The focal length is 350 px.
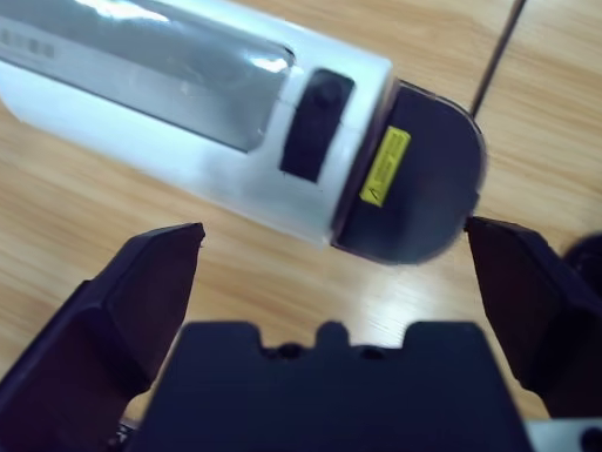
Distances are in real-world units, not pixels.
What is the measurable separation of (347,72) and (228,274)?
278 mm

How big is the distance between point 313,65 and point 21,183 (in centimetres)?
41.4

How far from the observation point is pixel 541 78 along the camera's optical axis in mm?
344

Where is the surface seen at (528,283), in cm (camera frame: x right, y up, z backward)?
(5.5, -1.4, -8.0)

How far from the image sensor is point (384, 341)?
362 millimetres

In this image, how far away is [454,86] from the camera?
1.168ft

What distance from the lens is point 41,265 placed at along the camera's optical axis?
413mm

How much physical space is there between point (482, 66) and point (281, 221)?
1.010ft

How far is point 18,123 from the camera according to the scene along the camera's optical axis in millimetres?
421

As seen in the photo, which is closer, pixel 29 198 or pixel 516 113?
pixel 516 113

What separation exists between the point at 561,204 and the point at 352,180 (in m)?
0.294

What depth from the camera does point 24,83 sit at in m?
0.182

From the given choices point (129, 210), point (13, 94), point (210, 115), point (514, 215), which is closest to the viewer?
point (210, 115)

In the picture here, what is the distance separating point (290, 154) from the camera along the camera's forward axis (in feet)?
0.512

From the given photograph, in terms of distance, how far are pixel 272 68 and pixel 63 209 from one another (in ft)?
1.183

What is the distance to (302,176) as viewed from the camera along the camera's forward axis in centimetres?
15.8

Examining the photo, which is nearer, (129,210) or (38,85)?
(38,85)

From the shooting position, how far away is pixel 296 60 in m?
0.158

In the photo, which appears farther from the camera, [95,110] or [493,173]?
[493,173]

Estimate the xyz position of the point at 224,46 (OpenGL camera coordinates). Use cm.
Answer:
(-3.3, 7.9, -16.0)

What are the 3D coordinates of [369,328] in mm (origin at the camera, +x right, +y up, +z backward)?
(72, -109, -363)

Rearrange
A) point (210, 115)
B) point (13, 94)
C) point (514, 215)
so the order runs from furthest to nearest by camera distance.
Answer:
point (514, 215) > point (13, 94) > point (210, 115)
